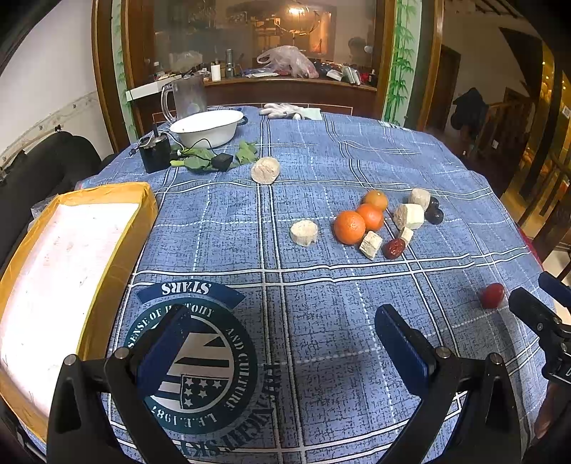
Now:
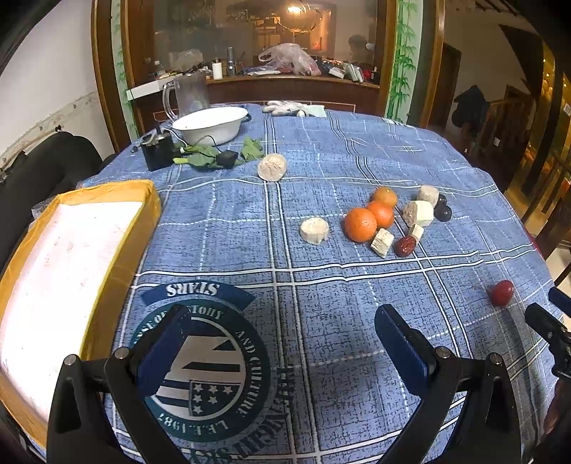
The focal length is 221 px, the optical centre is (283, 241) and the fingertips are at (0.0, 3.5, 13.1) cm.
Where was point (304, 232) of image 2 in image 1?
[294, 234]
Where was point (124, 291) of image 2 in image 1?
[121, 290]
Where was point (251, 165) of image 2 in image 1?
[245, 168]
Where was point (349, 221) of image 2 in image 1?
[338, 224]
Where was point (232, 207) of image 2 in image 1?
[225, 209]
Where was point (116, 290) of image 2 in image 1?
[114, 289]
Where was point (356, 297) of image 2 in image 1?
[342, 298]
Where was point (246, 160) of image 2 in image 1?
[241, 163]
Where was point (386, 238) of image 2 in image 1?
[374, 241]
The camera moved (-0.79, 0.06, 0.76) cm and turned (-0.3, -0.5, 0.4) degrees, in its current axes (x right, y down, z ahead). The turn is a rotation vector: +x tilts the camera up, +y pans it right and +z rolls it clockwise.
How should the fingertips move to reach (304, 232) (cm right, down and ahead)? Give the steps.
Match in image 1: (294, 234)
Lens distortion: small
With the camera's turn undone = (294, 234) rotated by (0.3, 0.5, -0.4) degrees = (296, 233)
Parallax in x = 296 - 304 = -8 px, too small to triangulate
Estimated depth ≈ 21.5 cm
Right of the camera = (x - centre x) * depth / focal length = (304 - 283) * 21.5 / 221 = 2.0 cm
Down from the camera = (y - centre y) * depth / focal length = (232 - 241) * 21.5 / 221 = -0.9 cm
From the fingertips = (right, down, depth) - fingertips = (2.0, -0.9, 21.5) - (0.0, 3.5, 13.1) = (2.0, -4.4, 8.4) cm
Between the fingers? no
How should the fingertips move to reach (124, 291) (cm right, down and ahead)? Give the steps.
Match in image 1: (121, 290)
Lens distortion: too large to triangulate
Estimated depth ≈ 15.8 cm
Right of the camera ≈ -14.4 cm
Down from the camera ≈ 4.5 cm
From the fingertips = (right, down, depth) - fingertips = (-14.4, 4.5, 15.8) - (0.0, 3.5, 13.1) = (-14.4, 1.0, 2.7) cm
Between the fingers? no
